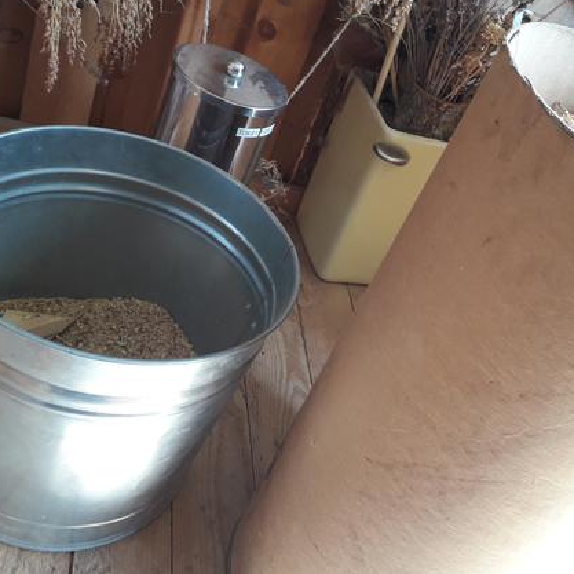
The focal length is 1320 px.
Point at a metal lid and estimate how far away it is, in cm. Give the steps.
Location: (231, 79)
Edges: (175, 52), (285, 102)
Size in pixels = √((285 - 175)² + (102 - 52)²) = 121 px
Physical size ≈ 14.2 cm
Depth = focal length · physical size / size in pixels = 1320 · 14.2 / 121 = 154.9 cm
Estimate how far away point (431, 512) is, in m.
1.167
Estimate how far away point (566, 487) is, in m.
1.123
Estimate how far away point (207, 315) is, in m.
1.495
